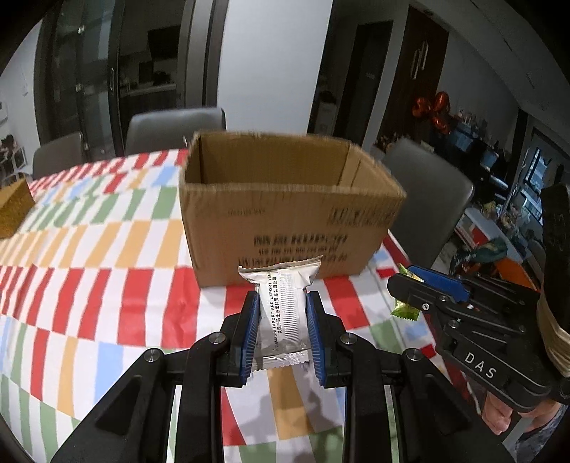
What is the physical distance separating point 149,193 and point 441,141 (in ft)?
9.96

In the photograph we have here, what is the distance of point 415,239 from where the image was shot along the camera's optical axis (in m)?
0.65

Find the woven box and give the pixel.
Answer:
(13, 210)

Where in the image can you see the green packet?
(404, 306)

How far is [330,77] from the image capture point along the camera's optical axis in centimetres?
285.9

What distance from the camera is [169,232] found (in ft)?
1.05

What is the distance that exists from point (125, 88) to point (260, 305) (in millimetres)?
3949

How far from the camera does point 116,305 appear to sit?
21.4 cm

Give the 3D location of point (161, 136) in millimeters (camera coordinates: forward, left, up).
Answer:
(595, 408, 357)

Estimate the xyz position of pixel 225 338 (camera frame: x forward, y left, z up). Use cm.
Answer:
(7.6, 2.2, -3.7)

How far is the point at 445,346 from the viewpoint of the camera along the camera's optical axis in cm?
7.6

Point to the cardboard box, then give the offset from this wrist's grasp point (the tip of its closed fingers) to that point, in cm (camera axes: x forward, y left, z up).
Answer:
(285, 214), offset (6.2, -0.3, 6.0)

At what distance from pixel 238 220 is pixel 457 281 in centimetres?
18.8

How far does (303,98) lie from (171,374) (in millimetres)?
1437

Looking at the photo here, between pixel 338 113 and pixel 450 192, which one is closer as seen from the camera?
pixel 450 192

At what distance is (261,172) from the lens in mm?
311

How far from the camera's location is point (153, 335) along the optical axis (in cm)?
20.2

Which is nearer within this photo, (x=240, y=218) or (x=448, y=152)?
(x=240, y=218)

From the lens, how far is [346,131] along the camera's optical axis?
291.2cm

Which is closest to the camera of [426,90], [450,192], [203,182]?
[203,182]
